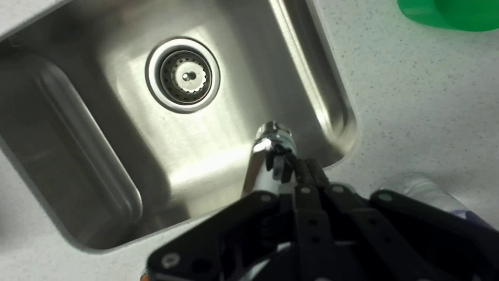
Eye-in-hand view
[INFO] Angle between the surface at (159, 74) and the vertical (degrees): 70
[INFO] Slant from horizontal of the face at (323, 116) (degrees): 28
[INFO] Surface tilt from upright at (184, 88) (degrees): 81
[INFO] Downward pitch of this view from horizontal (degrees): 73
